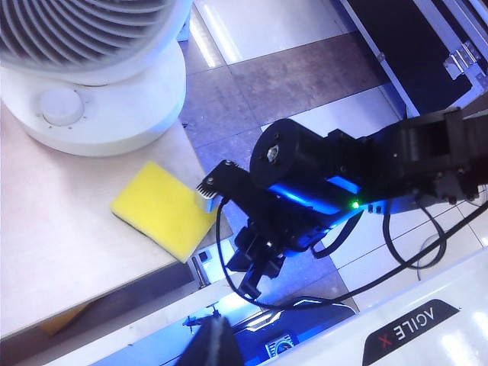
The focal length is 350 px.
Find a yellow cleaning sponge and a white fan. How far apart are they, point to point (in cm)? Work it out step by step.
Yellow cleaning sponge: pixel (156, 203), depth ≈ 37.3 cm
White fan: pixel (80, 91), depth ≈ 38.2 cm
Offset across the image ≈ 14.9 cm
Depth offset = 38.2 - 37.3 = 0.9 cm
Straight-line distance = √(offset across the image² + depth offset²) = √(14.9² + 0.9²) = 14.9 cm
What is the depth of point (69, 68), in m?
0.270
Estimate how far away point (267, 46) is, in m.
1.516
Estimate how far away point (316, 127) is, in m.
1.410
